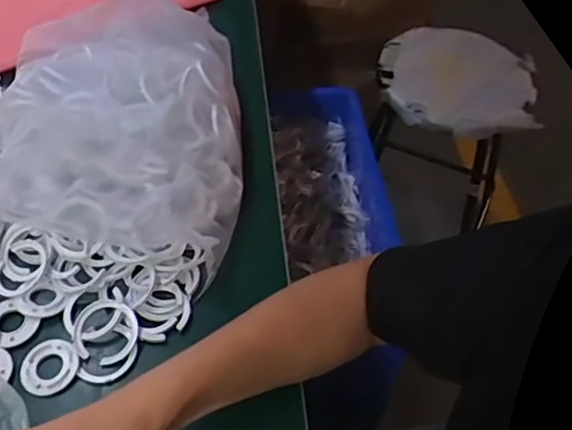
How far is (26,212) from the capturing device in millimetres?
493

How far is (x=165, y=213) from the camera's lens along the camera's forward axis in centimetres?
49.9

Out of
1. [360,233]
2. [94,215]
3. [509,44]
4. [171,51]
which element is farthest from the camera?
[509,44]

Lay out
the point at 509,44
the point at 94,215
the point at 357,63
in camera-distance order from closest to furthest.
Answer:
the point at 94,215
the point at 509,44
the point at 357,63

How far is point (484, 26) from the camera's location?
1.051 meters

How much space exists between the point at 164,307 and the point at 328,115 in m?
0.665

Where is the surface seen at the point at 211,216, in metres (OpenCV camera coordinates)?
(-0.068, 0.001, 0.526)

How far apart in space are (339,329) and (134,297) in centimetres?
17.7

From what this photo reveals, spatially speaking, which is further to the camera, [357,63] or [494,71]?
[357,63]

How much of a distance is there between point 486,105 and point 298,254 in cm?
40.6

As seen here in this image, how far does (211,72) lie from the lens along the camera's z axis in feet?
1.934

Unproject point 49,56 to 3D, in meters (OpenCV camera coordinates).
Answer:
(-0.255, -0.171, 0.628)

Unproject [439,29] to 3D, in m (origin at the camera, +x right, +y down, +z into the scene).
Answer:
(0.283, -0.341, 1.071)

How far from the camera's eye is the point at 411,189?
1.721 metres

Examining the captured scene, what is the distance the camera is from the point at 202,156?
1.805ft

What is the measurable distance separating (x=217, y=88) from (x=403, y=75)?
54.9cm

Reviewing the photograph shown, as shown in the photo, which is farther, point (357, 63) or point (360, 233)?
point (357, 63)

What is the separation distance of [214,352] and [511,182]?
88.0 centimetres

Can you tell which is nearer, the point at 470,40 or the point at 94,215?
the point at 94,215

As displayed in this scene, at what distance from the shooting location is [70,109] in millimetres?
552

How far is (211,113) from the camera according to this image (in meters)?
0.554

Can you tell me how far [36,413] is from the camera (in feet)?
1.440

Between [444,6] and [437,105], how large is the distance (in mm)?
200
